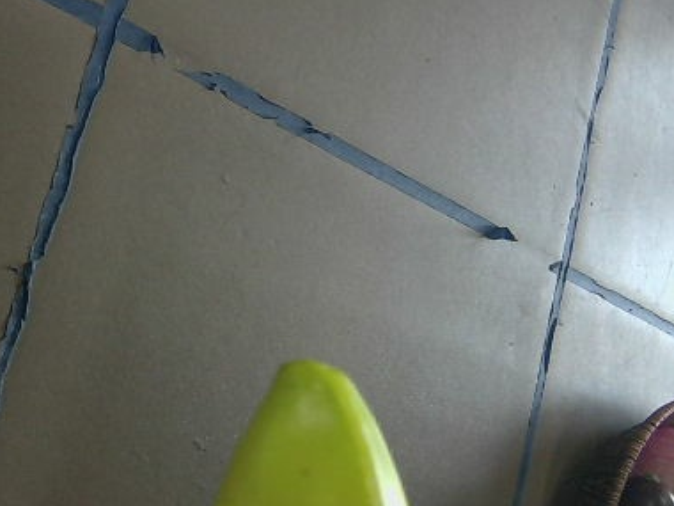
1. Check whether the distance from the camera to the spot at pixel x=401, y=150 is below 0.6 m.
yes
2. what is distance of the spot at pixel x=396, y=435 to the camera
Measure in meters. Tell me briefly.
The spot at pixel x=396, y=435 lies at roughly 0.492 m from the camera.
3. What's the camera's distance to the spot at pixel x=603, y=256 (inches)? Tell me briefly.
The z-distance from the camera to the spot at pixel x=603, y=256 is 25.9 in.
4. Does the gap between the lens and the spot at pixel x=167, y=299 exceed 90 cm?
no
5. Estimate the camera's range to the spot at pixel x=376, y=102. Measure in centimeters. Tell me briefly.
The camera is separated from the spot at pixel x=376, y=102 by 46.1 cm.
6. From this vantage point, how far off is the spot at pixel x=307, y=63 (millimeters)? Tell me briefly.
The camera is separated from the spot at pixel x=307, y=63 by 422 mm.
